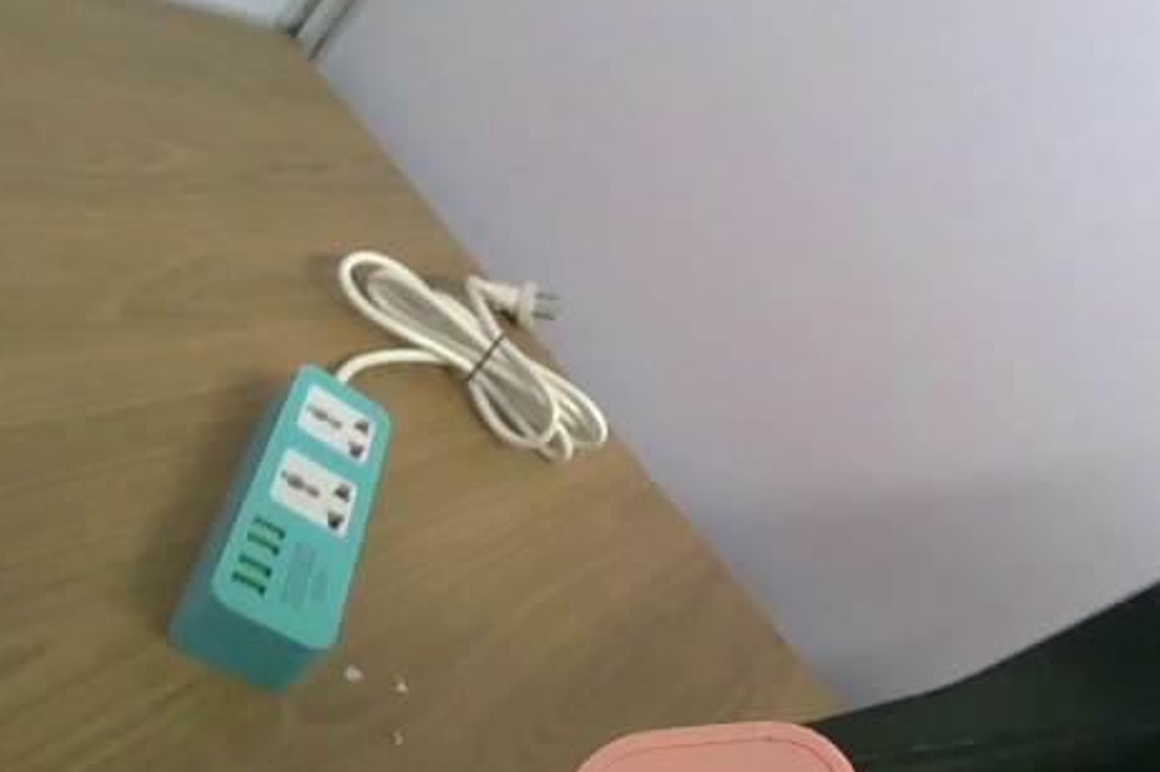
Q: A hand reaching in from which edge of the photo is more likely to knock the teal power strip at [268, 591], left or right?
A: Left
Q: Which way should the camera turn, left or right, for the teal power strip to leave the frame before whatever is at the centre of the current view does?
A: Right
